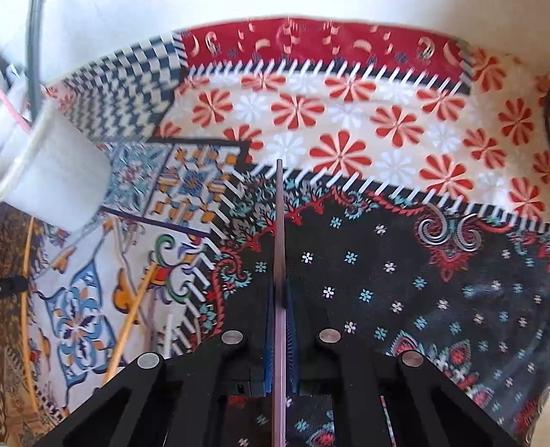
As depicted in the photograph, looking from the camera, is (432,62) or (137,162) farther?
(137,162)

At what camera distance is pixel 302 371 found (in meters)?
0.07

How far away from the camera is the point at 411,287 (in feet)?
0.42

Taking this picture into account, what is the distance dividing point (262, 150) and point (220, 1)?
0.14 meters

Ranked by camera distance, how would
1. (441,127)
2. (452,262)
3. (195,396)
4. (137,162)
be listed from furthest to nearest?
1. (137,162)
2. (441,127)
3. (452,262)
4. (195,396)

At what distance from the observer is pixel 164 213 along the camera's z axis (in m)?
0.18

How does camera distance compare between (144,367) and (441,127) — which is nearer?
(144,367)

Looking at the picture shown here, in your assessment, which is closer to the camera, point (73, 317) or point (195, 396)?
point (195, 396)

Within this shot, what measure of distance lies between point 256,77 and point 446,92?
0.514 ft

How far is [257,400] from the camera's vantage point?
124 millimetres

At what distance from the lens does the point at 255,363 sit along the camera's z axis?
0.07 metres

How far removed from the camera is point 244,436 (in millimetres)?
116

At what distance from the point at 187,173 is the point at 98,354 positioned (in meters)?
0.16

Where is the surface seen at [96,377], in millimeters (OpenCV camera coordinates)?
(-135, 118, 143)

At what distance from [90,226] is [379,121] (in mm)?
247

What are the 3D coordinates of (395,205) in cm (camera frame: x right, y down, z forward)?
(7.2, -1.1, 14.6)

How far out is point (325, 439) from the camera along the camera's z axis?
4.26 inches

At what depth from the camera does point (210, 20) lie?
0.19m

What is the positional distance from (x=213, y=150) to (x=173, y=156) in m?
0.04

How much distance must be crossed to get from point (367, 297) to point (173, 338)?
0.12m

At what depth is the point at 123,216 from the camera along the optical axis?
186 mm

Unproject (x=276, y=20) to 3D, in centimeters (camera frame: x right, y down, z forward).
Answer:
(0.1, -16.5, 17.2)

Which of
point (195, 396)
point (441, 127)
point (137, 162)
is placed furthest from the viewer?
point (137, 162)
